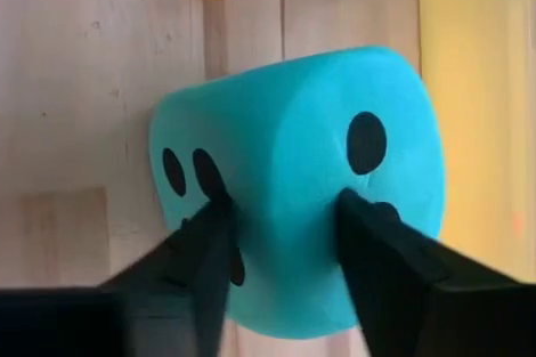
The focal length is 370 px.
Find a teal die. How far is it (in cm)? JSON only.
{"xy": [291, 175], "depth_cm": 8.8}
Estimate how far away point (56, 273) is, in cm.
11.6
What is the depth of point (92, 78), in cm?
11.6
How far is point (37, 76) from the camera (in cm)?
10.8
